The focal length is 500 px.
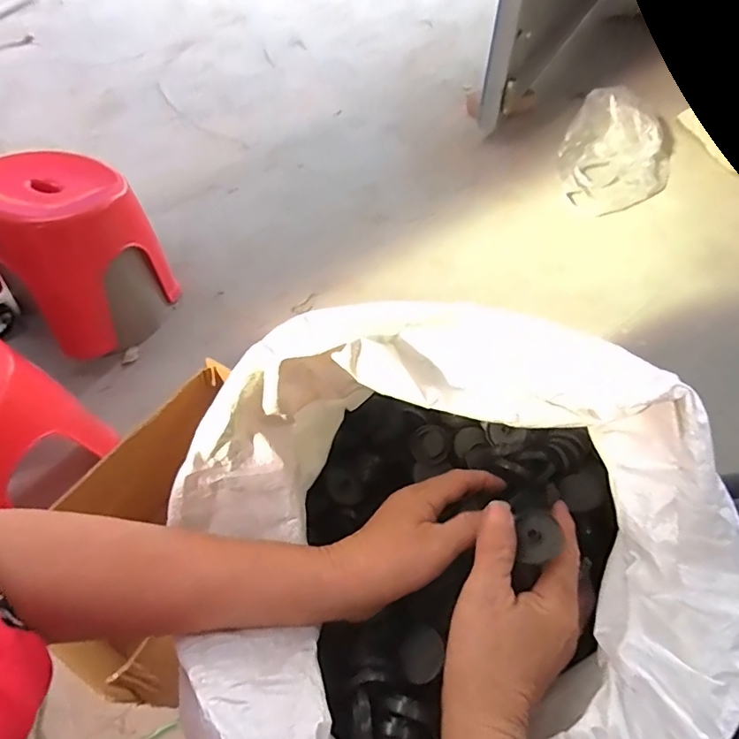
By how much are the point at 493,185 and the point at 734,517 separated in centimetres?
136.9

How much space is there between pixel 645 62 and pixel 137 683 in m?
2.883

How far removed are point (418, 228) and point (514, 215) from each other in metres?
0.286

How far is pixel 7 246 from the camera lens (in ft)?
2.980

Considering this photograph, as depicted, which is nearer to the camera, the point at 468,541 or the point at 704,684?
the point at 704,684

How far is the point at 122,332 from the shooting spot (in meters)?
1.147

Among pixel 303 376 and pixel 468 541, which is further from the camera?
pixel 303 376

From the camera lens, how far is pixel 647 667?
0.248 meters

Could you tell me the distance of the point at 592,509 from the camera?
0.371m

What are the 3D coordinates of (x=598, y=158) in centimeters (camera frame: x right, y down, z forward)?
(68.8, -63.5, 151.8)

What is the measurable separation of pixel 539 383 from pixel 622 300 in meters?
1.062

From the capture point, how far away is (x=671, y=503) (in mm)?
285

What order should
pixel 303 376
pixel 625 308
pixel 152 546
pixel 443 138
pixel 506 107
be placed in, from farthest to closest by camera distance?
pixel 443 138, pixel 506 107, pixel 625 308, pixel 303 376, pixel 152 546

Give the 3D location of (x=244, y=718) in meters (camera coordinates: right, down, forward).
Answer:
(-0.066, 0.183, 0.265)

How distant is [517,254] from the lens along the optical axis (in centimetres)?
132.1

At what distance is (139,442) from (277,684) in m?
0.510

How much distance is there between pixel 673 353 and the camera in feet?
3.655

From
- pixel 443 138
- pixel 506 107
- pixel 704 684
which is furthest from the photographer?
pixel 443 138

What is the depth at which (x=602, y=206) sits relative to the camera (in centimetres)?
142.4

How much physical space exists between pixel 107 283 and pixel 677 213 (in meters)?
1.485

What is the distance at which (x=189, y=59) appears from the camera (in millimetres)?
1841

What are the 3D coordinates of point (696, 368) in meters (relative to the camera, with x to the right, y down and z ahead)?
(0.711, -0.003, 1.097)

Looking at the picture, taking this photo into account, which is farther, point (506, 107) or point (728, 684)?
point (506, 107)
